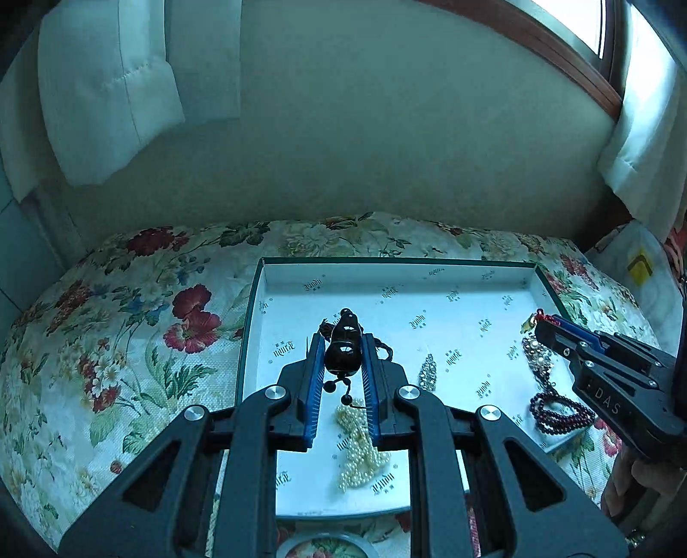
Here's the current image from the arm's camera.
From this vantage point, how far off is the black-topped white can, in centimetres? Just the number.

no black-topped white can in this image

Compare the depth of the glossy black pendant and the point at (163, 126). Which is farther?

point at (163, 126)

